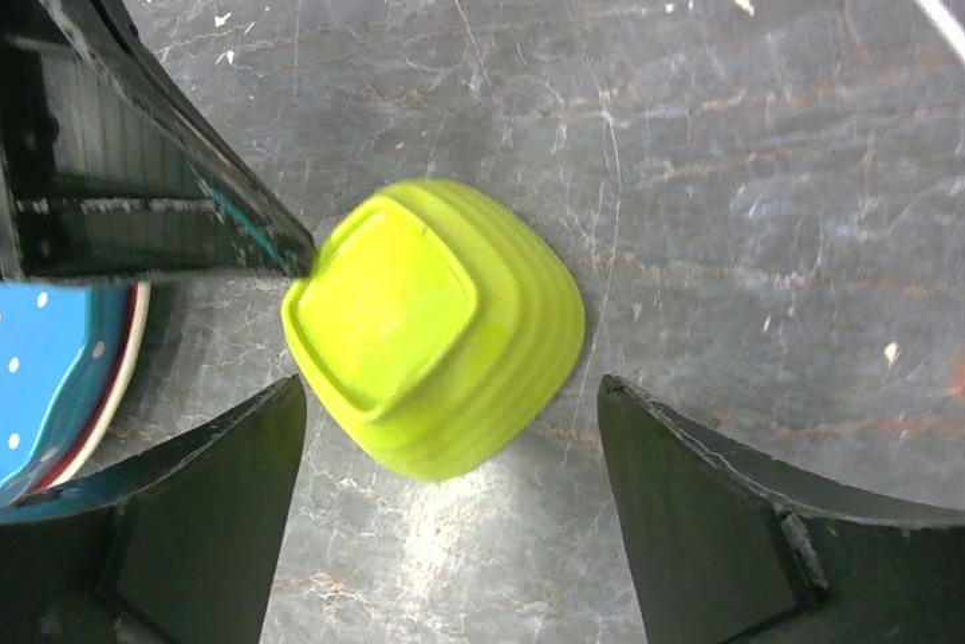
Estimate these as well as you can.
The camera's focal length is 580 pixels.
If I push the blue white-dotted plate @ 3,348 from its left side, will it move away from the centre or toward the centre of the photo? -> toward the centre
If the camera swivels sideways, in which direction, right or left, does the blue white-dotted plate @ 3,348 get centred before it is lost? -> left
